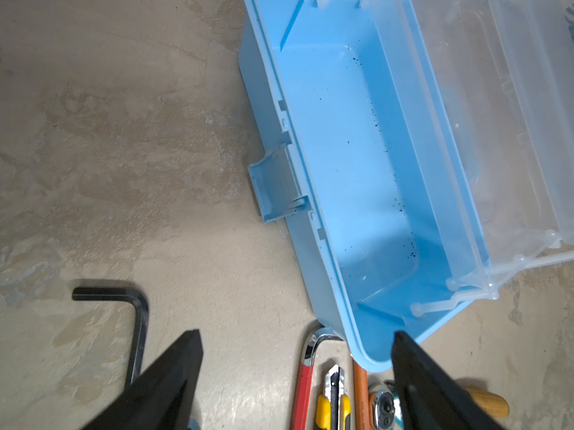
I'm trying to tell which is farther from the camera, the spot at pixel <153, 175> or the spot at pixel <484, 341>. The spot at pixel <484, 341>
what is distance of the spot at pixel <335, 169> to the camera Approximately 243 millimeters
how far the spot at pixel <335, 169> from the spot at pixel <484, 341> Approximately 283 millimeters
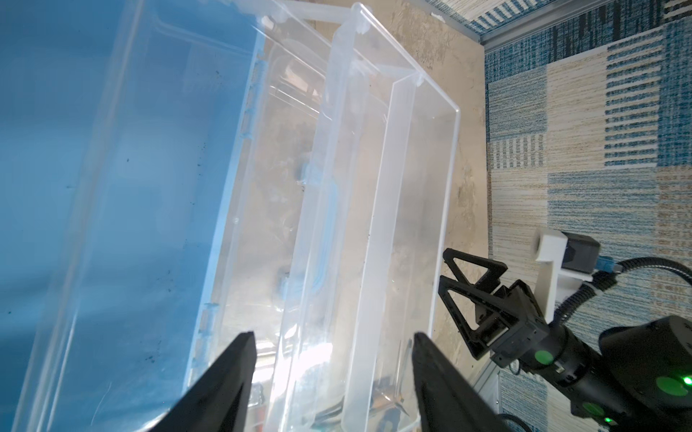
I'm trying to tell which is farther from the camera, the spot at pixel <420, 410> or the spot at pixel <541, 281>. The spot at pixel <541, 281>
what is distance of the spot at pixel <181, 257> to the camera Approximately 191 millimeters
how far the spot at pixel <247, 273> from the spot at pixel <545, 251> Approximately 298 millimeters
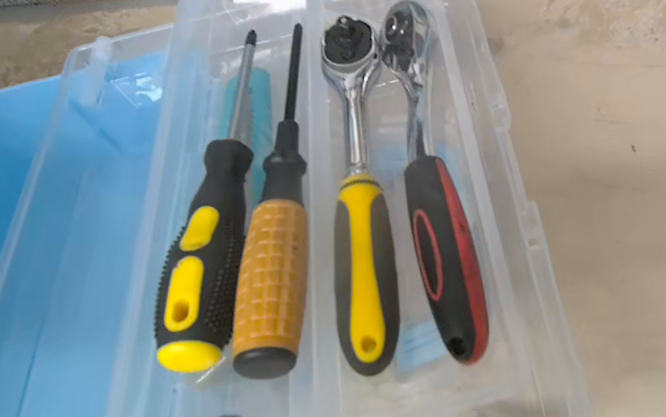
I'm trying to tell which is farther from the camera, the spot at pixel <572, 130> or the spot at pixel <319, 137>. The spot at pixel <572, 130>
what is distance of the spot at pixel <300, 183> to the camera Approximately 209 millimeters
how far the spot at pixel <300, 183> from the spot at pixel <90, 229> Approximately 252 millimeters
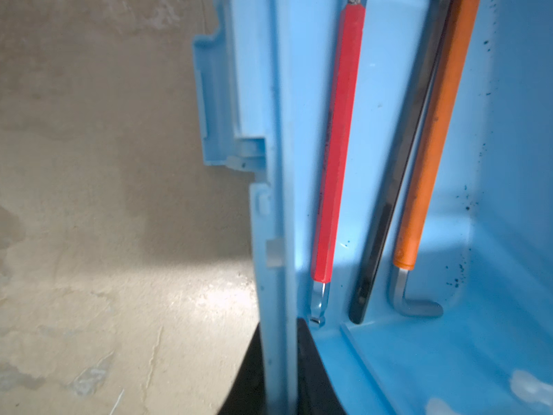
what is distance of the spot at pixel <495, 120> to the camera Approximately 130 millimeters
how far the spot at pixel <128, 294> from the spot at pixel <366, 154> Approximately 144 millimeters
